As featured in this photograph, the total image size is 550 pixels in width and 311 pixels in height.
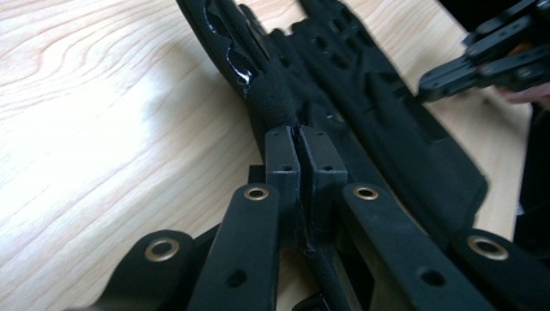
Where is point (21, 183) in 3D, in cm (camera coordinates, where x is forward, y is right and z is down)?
(10.4, -9.4, 1.1)

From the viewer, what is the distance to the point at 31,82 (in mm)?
120

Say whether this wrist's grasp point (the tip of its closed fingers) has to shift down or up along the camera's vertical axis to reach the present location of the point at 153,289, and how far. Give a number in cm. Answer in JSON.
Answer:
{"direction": "down", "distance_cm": 1.7}

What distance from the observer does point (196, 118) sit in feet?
0.483

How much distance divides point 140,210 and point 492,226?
0.835 ft

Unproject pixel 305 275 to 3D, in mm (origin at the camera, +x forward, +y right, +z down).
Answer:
(128, 15, 55)

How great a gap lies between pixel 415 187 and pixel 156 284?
18.5 centimetres

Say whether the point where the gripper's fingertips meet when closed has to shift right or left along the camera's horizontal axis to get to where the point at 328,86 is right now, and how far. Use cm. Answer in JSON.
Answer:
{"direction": "right", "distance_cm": 2.8}

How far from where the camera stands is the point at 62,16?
0.139 meters

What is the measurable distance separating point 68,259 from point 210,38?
10.5cm

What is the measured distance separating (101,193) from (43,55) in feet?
0.235

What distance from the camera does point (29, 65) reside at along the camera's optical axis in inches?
4.81

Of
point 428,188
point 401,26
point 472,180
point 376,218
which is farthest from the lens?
point 401,26

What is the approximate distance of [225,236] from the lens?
0.061 meters

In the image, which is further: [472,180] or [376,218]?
[472,180]

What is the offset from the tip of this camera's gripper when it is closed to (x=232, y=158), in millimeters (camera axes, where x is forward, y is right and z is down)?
(34, -32, -5)

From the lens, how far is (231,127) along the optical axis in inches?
6.07

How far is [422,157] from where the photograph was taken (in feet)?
0.672

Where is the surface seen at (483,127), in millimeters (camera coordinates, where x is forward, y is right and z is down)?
(290, 218, -28)

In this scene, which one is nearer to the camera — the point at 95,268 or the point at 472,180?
the point at 95,268

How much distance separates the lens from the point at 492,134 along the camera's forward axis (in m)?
0.292

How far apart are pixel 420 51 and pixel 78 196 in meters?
0.338

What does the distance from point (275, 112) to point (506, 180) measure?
0.848 ft

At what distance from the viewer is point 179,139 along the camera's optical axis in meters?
0.138

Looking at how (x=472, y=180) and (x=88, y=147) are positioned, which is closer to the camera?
(x=88, y=147)

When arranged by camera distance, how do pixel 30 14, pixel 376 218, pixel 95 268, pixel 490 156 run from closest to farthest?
pixel 376 218 → pixel 95 268 → pixel 30 14 → pixel 490 156

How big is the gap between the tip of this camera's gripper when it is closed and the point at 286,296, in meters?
0.055
